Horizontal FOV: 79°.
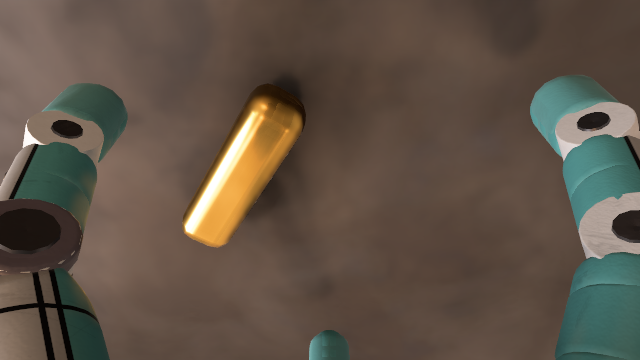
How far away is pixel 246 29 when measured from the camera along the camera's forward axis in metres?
0.111

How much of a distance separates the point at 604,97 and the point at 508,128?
4.5cm

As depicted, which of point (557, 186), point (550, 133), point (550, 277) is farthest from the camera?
point (550, 277)

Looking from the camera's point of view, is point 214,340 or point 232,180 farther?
point 214,340

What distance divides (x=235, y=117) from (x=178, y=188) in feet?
0.119

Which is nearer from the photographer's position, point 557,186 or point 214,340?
point 557,186

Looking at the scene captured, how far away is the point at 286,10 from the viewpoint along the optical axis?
4.25 inches

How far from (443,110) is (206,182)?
0.077 metres

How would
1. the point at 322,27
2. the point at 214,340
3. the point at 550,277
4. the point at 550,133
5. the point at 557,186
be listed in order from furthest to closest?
the point at 214,340 > the point at 550,277 > the point at 557,186 > the point at 322,27 > the point at 550,133

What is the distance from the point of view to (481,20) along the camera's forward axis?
10.9 centimetres

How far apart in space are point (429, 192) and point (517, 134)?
3.4cm

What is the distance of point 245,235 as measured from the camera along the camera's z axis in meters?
0.152

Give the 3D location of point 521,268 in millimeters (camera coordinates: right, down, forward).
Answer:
(83, 37, 162)

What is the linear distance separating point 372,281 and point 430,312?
0.112ft

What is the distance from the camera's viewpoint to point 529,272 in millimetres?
163

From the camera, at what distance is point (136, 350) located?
0.634ft

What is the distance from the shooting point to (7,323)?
50mm

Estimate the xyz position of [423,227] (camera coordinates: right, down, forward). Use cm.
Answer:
(4.0, 1.8, 15.0)

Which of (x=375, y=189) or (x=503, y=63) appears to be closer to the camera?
(x=503, y=63)

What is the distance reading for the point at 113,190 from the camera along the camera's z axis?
0.141 meters

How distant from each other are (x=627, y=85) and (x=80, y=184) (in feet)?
0.488

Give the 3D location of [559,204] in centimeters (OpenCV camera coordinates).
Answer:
(8.8, 0.9, 14.4)

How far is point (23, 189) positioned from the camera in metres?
0.066
